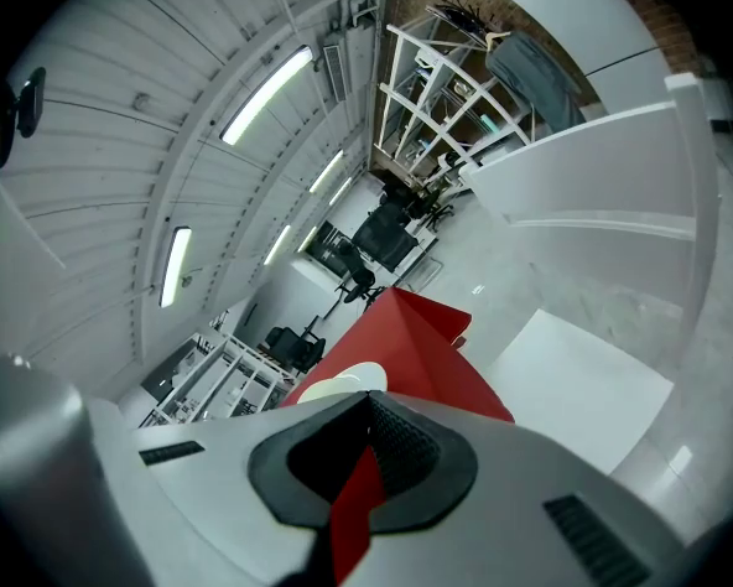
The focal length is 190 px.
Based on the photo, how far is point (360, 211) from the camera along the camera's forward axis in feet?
14.958

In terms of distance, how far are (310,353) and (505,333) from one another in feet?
8.013

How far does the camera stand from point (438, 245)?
237.5 centimetres

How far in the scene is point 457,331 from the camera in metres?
0.457

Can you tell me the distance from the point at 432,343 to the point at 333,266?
452.1 cm

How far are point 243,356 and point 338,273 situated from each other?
2871 millimetres

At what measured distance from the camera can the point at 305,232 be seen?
4.463 m

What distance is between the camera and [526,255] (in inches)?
12.65

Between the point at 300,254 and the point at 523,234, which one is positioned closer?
the point at 523,234

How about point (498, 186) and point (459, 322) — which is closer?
point (498, 186)

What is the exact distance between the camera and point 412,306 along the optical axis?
426mm

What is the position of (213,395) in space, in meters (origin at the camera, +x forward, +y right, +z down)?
(2.256, -2.427, 1.583)

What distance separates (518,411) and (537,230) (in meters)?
0.392

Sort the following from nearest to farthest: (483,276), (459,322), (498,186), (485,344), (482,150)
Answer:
1. (498,186)
2. (459,322)
3. (485,344)
4. (483,276)
5. (482,150)

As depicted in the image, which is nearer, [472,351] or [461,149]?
[472,351]

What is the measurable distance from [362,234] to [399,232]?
15.18 inches

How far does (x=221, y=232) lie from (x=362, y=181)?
3445mm

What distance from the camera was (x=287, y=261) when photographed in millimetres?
4349

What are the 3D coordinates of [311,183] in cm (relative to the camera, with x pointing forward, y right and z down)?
(437.5, -142.1, -282.2)

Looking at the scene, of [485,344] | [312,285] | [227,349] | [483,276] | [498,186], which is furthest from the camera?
[312,285]

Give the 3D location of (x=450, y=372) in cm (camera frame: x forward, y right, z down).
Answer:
(21.9, 10.8, 10.2)

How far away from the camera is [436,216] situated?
284.8 centimetres

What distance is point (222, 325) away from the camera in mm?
4553
